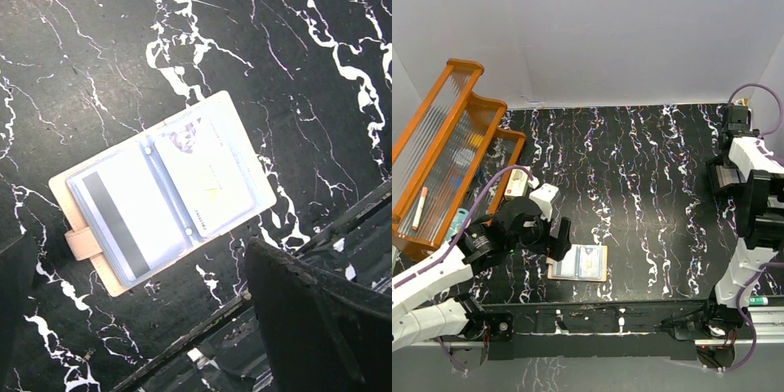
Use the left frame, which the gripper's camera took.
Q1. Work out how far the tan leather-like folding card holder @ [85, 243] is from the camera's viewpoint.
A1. approximately 24.9 centimetres

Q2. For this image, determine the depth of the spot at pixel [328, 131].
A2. approximately 33.4 centimetres

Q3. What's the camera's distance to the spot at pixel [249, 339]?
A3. approximately 31.9 centimetres

